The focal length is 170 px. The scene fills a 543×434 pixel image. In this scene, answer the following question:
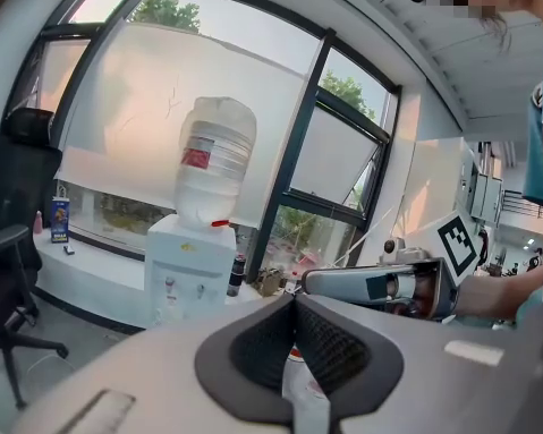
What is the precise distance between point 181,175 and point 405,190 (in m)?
1.488

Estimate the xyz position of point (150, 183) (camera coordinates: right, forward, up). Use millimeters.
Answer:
(-782, 990, 213)

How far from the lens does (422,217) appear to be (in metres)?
0.954

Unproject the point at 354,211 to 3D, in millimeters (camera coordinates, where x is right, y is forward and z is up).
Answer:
(711, 1367, 49)

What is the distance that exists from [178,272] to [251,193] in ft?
2.364

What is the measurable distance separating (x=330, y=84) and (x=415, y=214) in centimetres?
127.0

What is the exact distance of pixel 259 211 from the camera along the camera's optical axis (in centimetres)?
118.6

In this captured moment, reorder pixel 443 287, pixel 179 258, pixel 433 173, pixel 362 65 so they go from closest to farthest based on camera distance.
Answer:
pixel 443 287 < pixel 179 258 < pixel 433 173 < pixel 362 65

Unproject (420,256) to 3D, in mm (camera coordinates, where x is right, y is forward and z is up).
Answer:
(144, 130, -40)

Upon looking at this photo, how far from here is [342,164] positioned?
132.3cm

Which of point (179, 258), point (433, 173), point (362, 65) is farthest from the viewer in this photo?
point (362, 65)

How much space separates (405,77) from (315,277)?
2130mm

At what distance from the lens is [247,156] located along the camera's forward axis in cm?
61.8

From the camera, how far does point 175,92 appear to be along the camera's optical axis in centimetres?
90.9

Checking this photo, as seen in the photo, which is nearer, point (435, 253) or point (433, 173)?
point (435, 253)

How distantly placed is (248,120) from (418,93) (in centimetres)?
171.7

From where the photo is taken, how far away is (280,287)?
1.214m

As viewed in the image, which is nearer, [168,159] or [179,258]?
[179,258]

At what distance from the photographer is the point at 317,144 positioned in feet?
4.009

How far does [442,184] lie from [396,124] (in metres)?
0.811

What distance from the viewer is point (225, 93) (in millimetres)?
986

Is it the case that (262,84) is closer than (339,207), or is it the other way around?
(262,84)

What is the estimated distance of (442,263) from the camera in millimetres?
104
